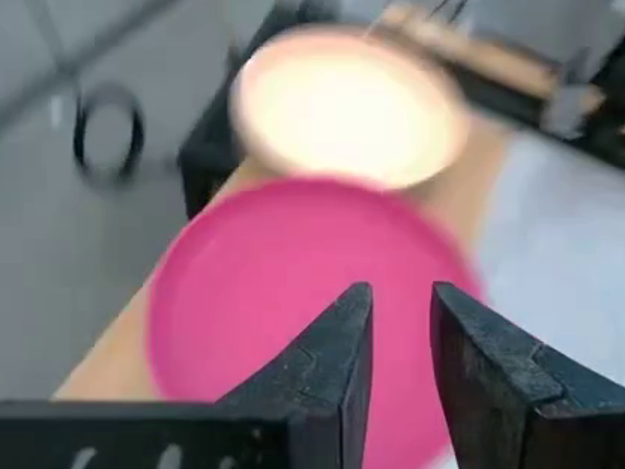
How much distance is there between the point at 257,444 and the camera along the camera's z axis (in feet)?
0.12

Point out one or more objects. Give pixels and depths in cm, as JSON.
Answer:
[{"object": "magenta plate", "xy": [284, 296], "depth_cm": 28.5}]

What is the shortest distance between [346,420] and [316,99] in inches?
13.72

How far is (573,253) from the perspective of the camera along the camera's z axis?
22.03 inches

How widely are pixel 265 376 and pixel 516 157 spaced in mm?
642

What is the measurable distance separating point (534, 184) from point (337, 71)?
35.1 cm

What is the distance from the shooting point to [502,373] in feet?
0.21

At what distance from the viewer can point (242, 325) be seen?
0.27 meters

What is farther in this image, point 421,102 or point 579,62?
point 579,62

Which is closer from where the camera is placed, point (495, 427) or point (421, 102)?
point (495, 427)

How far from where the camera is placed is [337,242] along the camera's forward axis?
12.05 inches

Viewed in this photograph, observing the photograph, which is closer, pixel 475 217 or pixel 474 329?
pixel 474 329

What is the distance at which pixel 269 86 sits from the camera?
375 mm

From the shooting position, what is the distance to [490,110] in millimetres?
668

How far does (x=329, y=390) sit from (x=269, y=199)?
0.25m

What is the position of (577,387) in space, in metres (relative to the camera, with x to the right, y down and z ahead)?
(0.033, 0.019, 0.058)

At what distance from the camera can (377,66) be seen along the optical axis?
0.41m

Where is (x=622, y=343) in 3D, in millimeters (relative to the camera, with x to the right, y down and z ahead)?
(343, 121, 504)
